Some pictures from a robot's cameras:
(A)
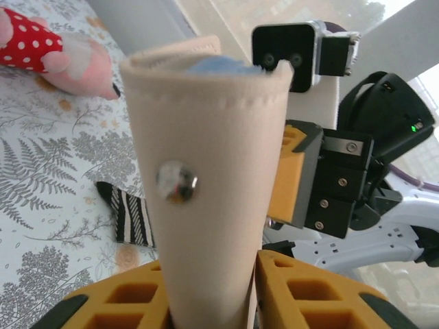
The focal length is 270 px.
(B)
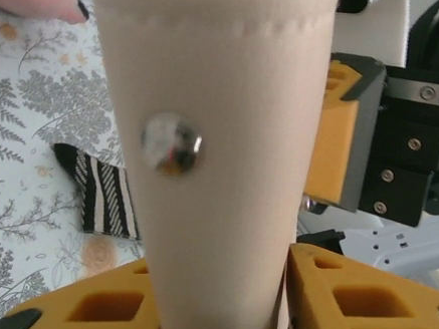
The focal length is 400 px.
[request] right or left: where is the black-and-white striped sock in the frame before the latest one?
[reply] left
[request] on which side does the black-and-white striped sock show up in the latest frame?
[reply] left
